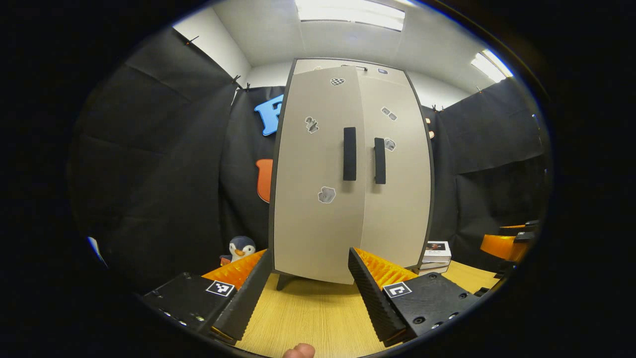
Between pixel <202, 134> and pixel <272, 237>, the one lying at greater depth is pixel <202, 134>.
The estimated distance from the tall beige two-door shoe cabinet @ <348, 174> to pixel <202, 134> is 0.930 meters.
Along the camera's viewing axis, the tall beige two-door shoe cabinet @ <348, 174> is 0.359 meters out.
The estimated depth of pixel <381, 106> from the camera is 0.407 meters.
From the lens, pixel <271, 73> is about 1.527 meters away.
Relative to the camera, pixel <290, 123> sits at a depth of 0.435 meters.
